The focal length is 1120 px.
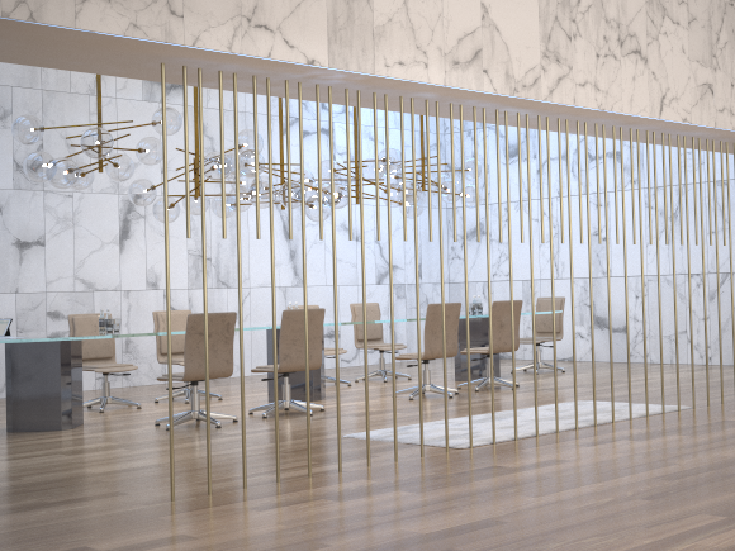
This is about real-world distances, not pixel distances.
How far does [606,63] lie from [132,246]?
8.08 meters

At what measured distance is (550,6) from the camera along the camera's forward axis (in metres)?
8.26

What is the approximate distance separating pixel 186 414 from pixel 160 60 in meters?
4.26

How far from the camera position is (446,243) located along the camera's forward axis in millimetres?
18758

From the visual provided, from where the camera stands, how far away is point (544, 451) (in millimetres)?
7651

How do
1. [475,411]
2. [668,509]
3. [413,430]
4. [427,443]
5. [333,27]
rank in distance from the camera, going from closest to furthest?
[668,509] → [333,27] → [427,443] → [413,430] → [475,411]

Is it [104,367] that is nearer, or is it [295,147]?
[104,367]

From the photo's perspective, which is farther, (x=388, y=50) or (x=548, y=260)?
(x=548, y=260)

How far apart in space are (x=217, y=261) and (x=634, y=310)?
234 inches

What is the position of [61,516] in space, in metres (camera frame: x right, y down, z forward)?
(-1.60, 1.26, 6.09)

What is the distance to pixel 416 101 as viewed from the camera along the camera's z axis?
8.14 metres

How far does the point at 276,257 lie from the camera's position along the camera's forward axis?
54.1 ft

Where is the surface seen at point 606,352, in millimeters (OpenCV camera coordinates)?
(3513, 1139, 16321)

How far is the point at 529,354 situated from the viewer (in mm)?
17447

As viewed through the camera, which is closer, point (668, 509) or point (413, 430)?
point (668, 509)

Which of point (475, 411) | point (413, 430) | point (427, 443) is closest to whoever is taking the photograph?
point (427, 443)

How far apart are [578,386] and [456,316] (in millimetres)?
1714

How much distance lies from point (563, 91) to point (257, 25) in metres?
2.77

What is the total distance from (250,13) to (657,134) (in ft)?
16.2

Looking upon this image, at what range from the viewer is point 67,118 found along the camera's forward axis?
1443cm

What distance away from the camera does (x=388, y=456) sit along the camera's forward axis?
773 cm

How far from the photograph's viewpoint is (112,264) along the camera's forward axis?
48.5 feet

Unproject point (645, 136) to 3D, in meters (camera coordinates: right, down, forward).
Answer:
(2.57, -1.29, 10.21)
